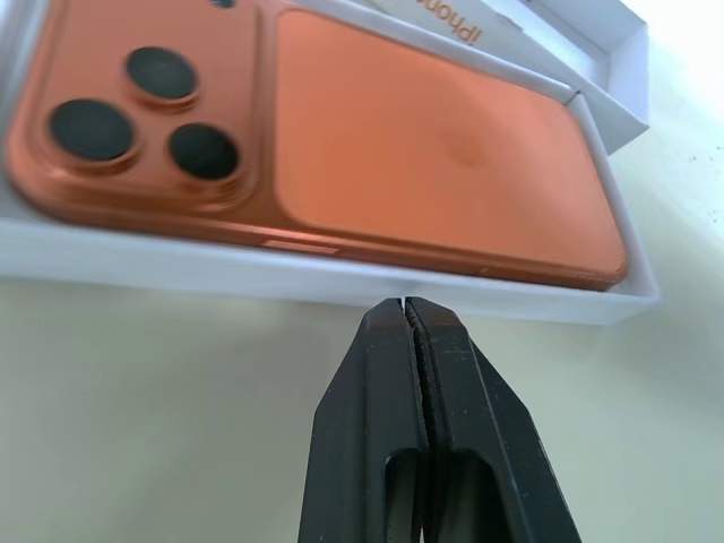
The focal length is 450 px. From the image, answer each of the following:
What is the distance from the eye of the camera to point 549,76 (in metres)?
0.159

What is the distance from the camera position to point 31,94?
0.248 feet

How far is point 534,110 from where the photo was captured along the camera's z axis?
0.473ft

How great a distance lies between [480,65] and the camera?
143mm

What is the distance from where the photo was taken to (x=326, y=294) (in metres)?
0.101

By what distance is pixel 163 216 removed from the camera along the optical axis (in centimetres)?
8.0

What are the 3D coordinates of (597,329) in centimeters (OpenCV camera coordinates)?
(7.4, 1.8, 13.9)

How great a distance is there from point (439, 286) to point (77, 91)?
0.080m

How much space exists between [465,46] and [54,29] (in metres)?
0.113

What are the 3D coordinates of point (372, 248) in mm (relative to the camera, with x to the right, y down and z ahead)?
(2, -5, 94)

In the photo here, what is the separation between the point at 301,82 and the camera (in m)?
0.105

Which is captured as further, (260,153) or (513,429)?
(260,153)

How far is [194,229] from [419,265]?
0.048 meters

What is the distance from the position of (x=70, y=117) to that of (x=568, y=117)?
0.476 ft

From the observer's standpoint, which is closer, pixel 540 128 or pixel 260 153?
pixel 260 153

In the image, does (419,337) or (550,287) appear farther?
(550,287)

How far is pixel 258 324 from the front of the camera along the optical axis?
0.327ft

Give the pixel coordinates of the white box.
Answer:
(284, 273)
